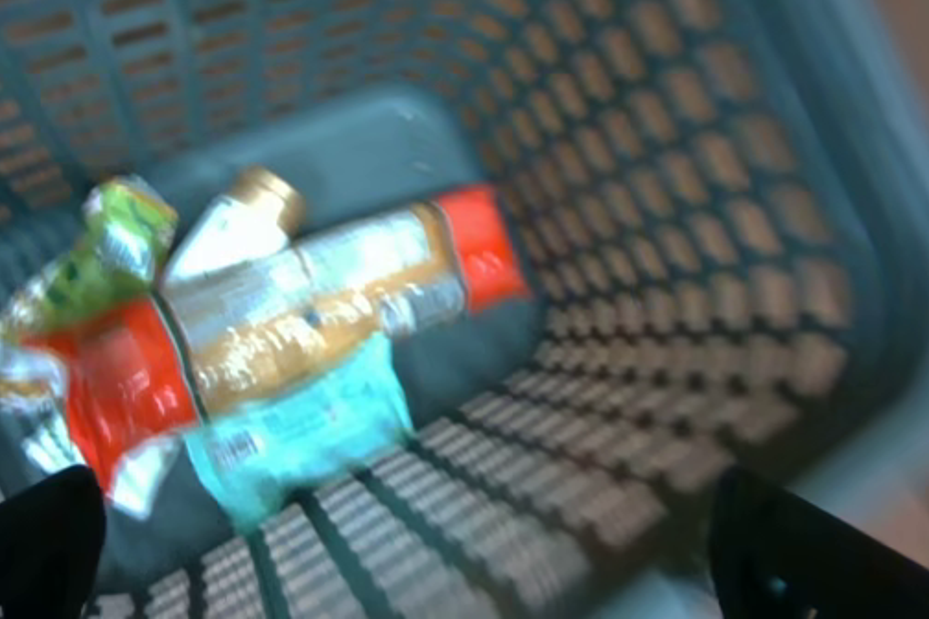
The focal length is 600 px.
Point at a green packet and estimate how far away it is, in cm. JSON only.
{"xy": [290, 443], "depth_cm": 36.0}
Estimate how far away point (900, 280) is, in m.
0.21
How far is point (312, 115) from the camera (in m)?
0.41
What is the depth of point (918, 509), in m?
0.57
